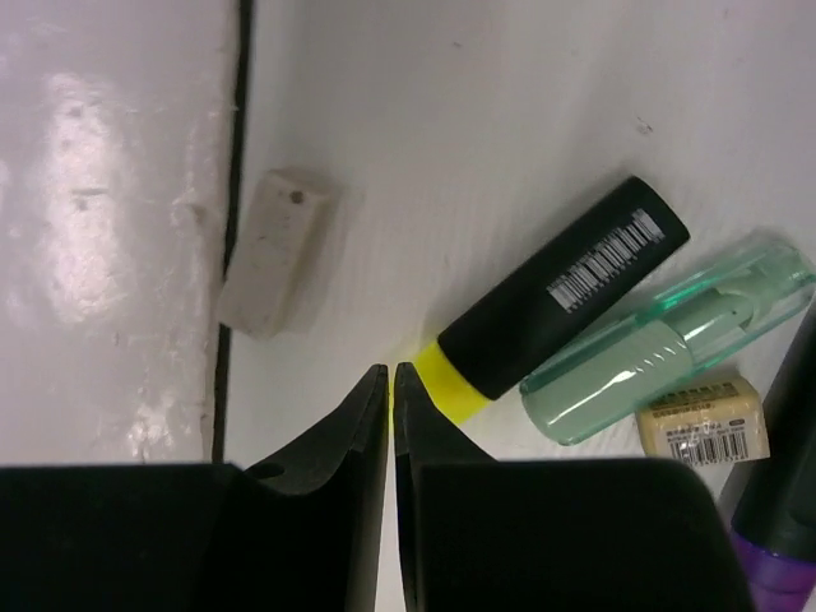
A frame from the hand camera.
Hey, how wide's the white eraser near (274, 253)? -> around 2.5 cm
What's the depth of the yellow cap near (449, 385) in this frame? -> around 15.4 cm
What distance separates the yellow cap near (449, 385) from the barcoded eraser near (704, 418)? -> around 7.5 cm
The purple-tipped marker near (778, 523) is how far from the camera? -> around 14.8 cm
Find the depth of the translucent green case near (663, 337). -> around 14.2 cm
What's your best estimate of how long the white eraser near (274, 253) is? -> around 5.7 cm
